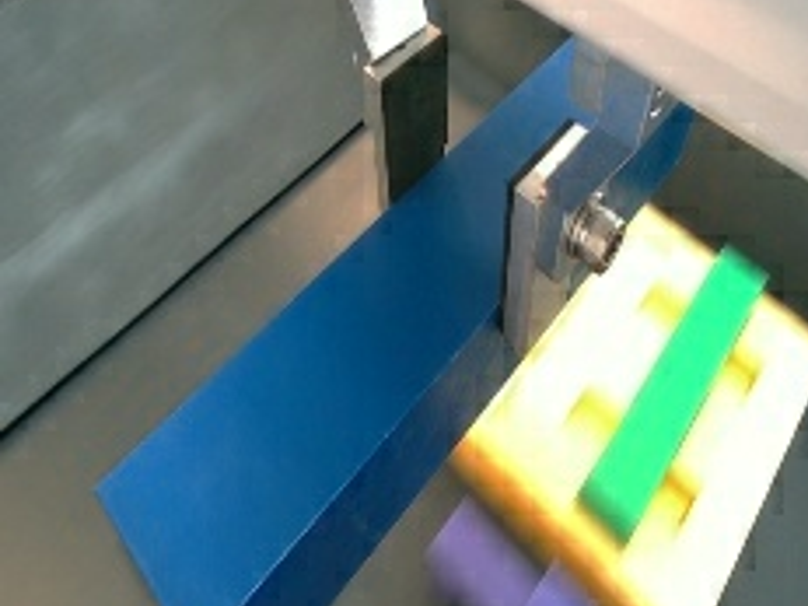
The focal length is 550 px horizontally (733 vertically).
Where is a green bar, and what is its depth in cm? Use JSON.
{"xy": [631, 474], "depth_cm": 34.6}
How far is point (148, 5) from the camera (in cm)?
47.8
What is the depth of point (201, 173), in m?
0.50
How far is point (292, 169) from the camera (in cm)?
55.0
